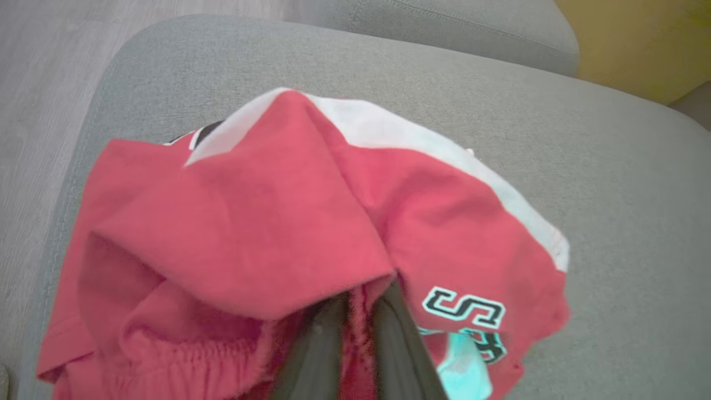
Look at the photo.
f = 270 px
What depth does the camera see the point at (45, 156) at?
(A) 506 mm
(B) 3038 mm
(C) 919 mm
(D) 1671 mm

(A)

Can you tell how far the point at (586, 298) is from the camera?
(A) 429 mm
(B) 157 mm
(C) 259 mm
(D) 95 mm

(C)

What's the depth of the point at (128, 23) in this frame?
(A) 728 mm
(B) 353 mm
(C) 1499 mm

(A)

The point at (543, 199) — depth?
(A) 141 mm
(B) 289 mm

(B)

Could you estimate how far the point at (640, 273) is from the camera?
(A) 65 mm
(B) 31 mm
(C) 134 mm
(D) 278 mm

(D)

